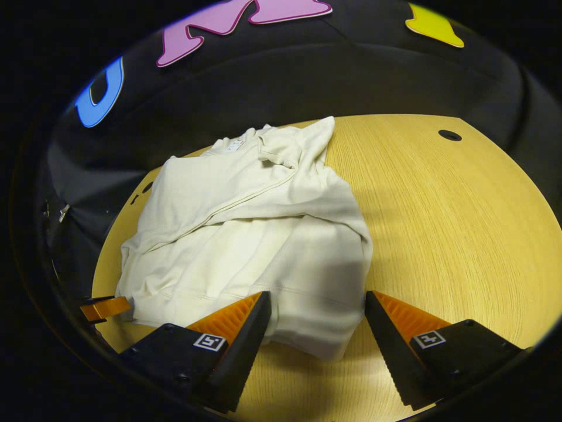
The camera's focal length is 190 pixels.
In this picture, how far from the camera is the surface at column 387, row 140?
Approximately 11.5in

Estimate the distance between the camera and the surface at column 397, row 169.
Approximately 9.3in

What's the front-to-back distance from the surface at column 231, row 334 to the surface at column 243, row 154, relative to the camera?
Approximately 11.6in

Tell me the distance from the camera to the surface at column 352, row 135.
Approximately 13.2in

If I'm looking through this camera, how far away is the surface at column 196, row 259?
Approximately 8.2in

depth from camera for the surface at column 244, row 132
Approximately 19.1in

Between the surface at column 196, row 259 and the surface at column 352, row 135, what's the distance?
Approximately 14.5in

